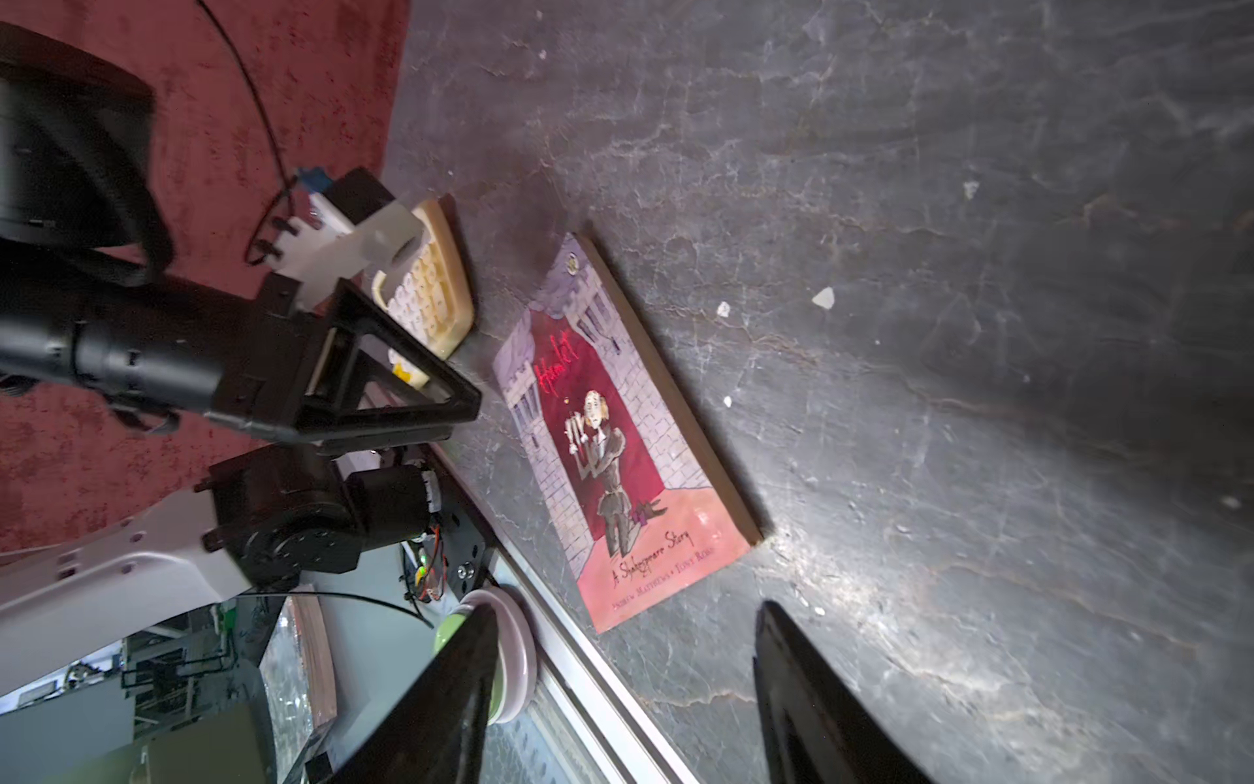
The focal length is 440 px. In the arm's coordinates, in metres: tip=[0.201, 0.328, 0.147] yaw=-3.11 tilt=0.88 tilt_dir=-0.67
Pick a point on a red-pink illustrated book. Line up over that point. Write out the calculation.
Red-pink illustrated book: at (646, 507)
Where the gripper would land: (820, 514)
Gap right in the picture ≈ -0.089 m
Gap up in the picture ≈ -0.007 m
Picture right, in the arm's axes = (cos(yaw), sin(yaw)) = (cos(-3.11), sin(-3.11)) = (-1.000, -0.032)
Picture up, in the arm's axes = (-sin(yaw), cos(yaw)) = (0.032, -1.000)
Move = gap right · picture right + gap up · picture up = -0.089 · (-1.000, -0.032) + (-0.007) · (0.032, -1.000) = (0.089, 0.010) m
Target = tip + move = (0.201, 0.328) + (0.089, 0.010) = (0.290, 0.338) m
Length of the move = √(0.089² + 0.010²) = 0.090 m
Lined up before the move (within 0.02 m)? 0.090 ≥ 0.02, so no
